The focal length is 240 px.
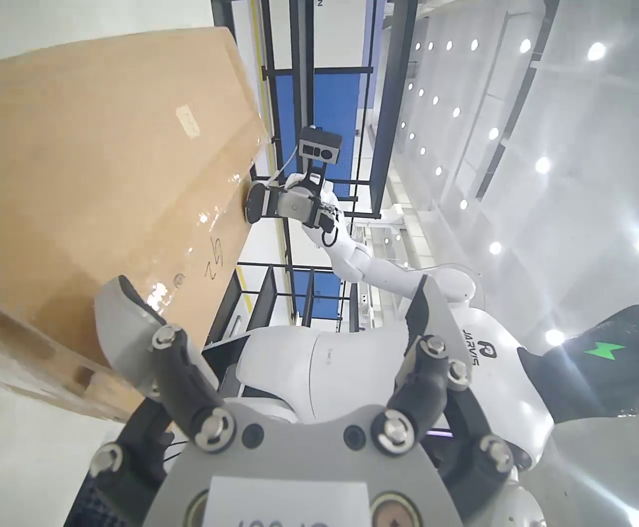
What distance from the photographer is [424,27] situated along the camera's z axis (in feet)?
14.486

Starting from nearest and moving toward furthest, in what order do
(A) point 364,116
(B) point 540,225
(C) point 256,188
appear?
(C) point 256,188 → (A) point 364,116 → (B) point 540,225

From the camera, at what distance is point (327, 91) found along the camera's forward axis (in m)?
2.538

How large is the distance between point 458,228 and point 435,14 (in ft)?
13.863

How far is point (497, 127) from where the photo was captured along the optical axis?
143.17 inches

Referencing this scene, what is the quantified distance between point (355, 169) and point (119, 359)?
3.498 m

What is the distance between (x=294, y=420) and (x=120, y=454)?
548 mm

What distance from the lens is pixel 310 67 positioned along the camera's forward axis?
976 mm

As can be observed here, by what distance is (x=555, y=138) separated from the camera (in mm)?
2848

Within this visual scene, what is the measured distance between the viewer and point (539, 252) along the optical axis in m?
3.269

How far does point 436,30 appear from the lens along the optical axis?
14.398 ft

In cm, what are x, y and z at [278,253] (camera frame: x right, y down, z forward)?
(-42.6, -21.9, 375.2)

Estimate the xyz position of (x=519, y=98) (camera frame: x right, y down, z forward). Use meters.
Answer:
(3.147, -2.491, 3.216)

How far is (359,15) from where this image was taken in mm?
2066

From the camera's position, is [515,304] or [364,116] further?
[515,304]

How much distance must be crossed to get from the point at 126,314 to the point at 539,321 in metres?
4.827

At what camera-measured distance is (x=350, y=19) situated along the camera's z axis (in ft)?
6.876

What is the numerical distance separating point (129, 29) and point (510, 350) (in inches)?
30.76

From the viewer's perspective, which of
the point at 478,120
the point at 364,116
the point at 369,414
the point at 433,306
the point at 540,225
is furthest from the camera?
the point at 478,120

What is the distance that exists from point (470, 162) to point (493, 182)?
0.655m

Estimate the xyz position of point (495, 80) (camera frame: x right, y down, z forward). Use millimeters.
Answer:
(3030, -2995, 3506)

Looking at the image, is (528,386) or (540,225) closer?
(528,386)

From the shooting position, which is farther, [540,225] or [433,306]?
[540,225]
